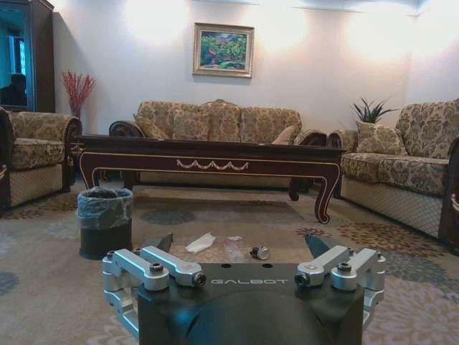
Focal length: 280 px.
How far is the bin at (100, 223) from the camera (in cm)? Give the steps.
True size ~ 21.2 cm
Edges: (79, 223), (131, 223)
Size in pixels = 131 - 79 = 52 px
Depth = focal length * true size / size in pixels = 280 * 21.2 / 52 = 114.2 cm
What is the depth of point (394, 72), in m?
3.85
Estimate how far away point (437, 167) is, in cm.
152.7
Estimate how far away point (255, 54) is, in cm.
374.5
